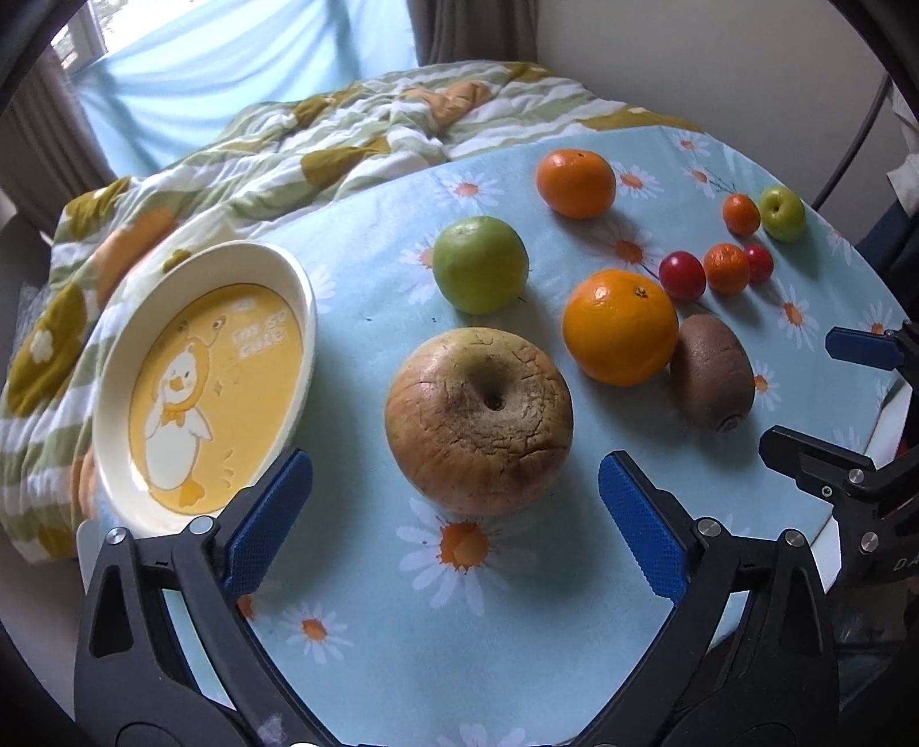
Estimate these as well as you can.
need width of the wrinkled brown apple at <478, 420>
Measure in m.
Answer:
~0.065 m.
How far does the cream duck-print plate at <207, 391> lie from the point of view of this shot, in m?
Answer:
~0.181 m.
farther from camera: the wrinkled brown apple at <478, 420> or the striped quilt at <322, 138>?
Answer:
The striped quilt.
